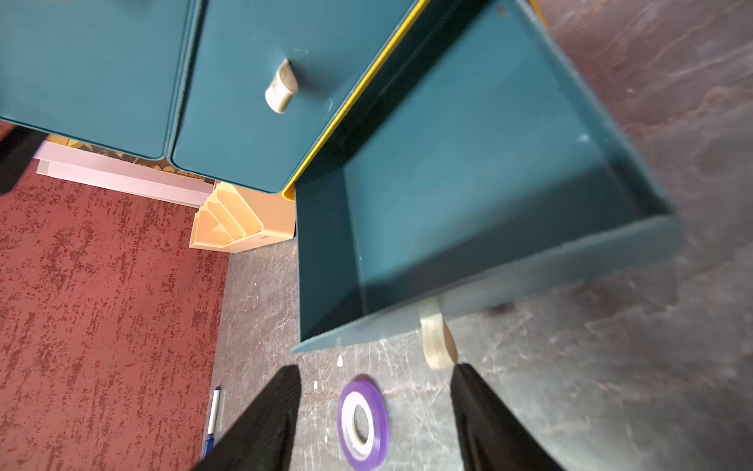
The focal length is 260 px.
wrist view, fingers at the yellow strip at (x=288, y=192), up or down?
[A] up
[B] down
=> [A] up
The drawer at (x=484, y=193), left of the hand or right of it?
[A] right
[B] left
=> [A] right
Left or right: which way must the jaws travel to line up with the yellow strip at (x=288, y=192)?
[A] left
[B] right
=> [A] left
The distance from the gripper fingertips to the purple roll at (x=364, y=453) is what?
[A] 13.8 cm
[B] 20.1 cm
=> [A] 13.8 cm
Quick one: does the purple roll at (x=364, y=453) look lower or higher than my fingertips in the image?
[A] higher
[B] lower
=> [B] lower
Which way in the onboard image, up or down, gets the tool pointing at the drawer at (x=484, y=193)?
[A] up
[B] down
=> [A] up
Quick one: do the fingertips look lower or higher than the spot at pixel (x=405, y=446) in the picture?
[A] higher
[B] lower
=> [A] higher
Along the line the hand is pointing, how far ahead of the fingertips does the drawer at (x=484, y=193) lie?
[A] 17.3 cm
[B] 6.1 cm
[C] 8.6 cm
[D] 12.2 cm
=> [C] 8.6 cm
